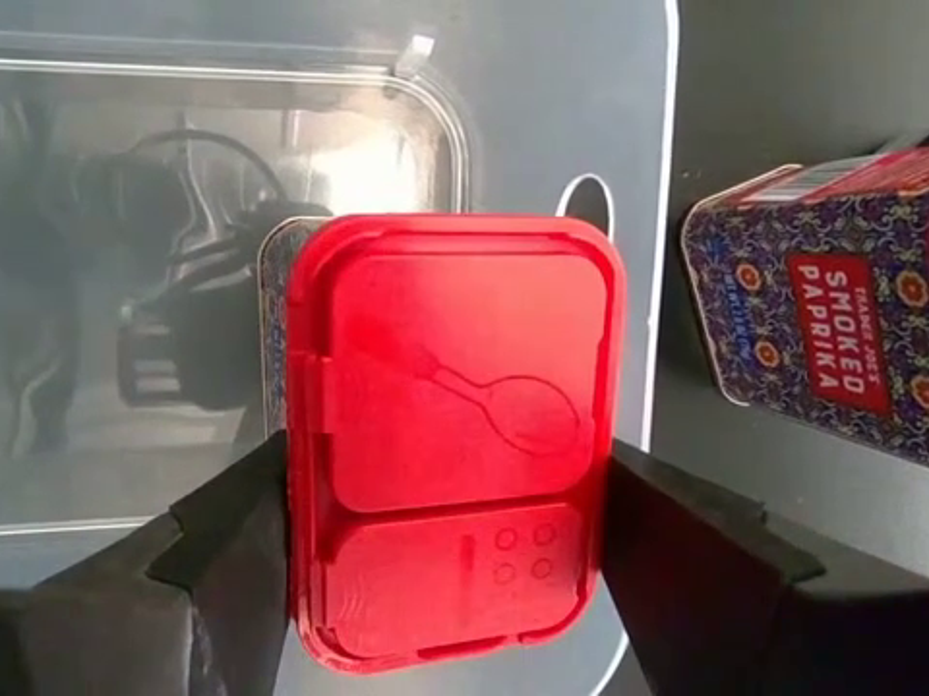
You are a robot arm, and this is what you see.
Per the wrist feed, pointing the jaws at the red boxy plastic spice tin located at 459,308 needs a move up.
